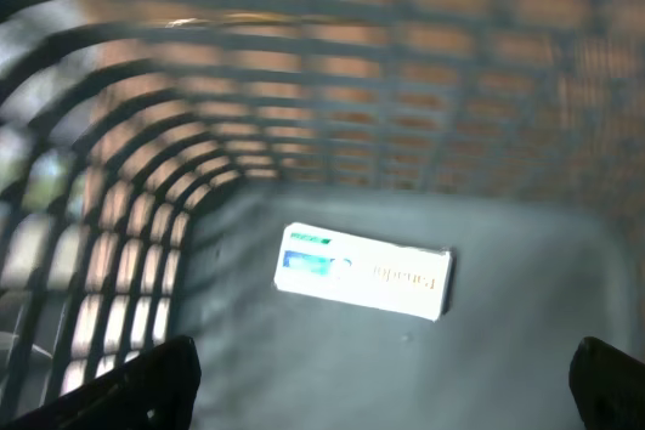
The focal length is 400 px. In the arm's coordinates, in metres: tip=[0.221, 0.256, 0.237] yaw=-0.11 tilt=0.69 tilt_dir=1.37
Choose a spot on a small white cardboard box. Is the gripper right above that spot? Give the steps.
Small white cardboard box: at (337, 266)
Spot straight below the gripper: (359, 325)
Error right in the picture ≈ -0.018 m
Error up in the picture ≈ 0.043 m
Picture right, in the arm's axes = (cos(yaw), sin(yaw)) = (cos(-0.11), sin(-0.11)) = (0.994, -0.110)
Picture up, in the arm's axes = (-sin(yaw), cos(yaw)) = (0.110, 0.994)
Move = error right × picture right + error up × picture up = -0.018 × (0.994, -0.110) + 0.043 × (0.110, 0.994) = (-0.013, 0.045) m
Goal = tip + move = (0.221, 0.256) + (-0.013, 0.045) = (0.208, 0.301) m
Distance to move = √((-0.013)² + 0.045²) = 0.047 m
Lined up (within 0.02 m)? 0.047 ≥ 0.02, so no
